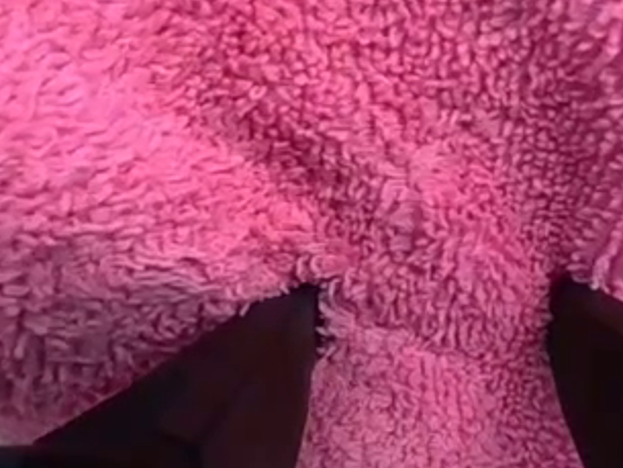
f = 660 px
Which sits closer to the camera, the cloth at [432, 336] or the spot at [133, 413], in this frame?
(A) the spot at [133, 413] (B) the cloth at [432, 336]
(A) the spot at [133, 413]
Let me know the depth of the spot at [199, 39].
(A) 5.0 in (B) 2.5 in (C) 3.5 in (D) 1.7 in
(C) 3.5 in
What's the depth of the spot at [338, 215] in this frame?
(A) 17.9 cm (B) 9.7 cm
(B) 9.7 cm
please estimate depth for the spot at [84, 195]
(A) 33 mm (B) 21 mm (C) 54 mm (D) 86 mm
(D) 86 mm
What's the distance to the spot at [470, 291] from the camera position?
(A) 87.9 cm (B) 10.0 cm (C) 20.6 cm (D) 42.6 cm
(B) 10.0 cm
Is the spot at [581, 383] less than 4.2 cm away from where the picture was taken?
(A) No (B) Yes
(A) No
